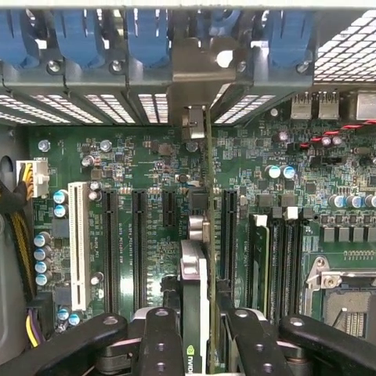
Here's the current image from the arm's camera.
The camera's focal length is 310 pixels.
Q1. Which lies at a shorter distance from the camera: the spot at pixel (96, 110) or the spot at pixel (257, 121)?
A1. spot at pixel (96, 110)

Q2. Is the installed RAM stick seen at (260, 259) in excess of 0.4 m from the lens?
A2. Nope

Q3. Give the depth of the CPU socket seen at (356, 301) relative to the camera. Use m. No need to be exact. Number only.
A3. 0.23

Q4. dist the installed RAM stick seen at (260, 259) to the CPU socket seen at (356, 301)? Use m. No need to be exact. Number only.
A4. 0.09

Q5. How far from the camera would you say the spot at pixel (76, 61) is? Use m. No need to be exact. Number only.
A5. 0.09

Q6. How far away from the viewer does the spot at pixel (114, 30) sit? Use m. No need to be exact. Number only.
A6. 0.10

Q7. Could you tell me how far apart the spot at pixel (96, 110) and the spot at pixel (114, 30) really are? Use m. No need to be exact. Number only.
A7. 0.06

